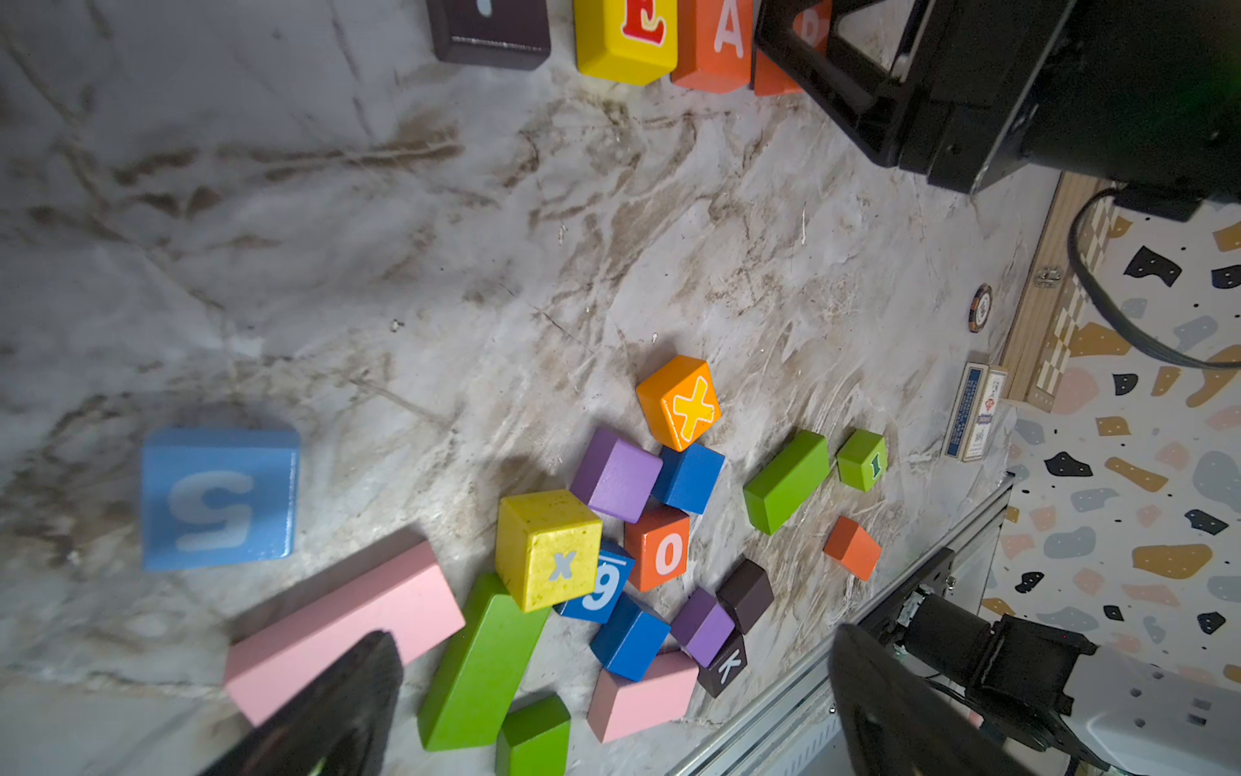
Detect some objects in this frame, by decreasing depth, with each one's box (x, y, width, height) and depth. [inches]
- small round object: [968, 284, 24, 49], 15.4 in
- orange letter cube: [824, 517, 58, 64], 12.7 in
- green cube: [837, 429, 50, 63], 11.6 in
- green cube: [743, 430, 88, 105], 9.8 in
- purple cube: [671, 587, 64, 80], 9.4 in
- pink rectangular block: [588, 651, 110, 92], 8.5 in
- blue cube: [591, 593, 79, 89], 8.2 in
- blue cube: [652, 443, 73, 72], 8.0 in
- orange letter cube: [624, 506, 66, 86], 8.0 in
- blue cube: [553, 540, 82, 83], 7.5 in
- orange letter cube: [637, 356, 84, 96], 7.3 in
- purple cube: [570, 427, 93, 96], 7.1 in
- orange letter cube: [754, 0, 78, 96], 6.7 in
- green rectangular block: [418, 572, 133, 179], 6.5 in
- yellow letter cube: [495, 490, 107, 123], 5.9 in
- pink rectangular block: [224, 542, 240, 184], 5.6 in
- yellow letter cube: [574, 0, 103, 86], 5.4 in
- blue cube: [142, 429, 158, 142], 4.3 in

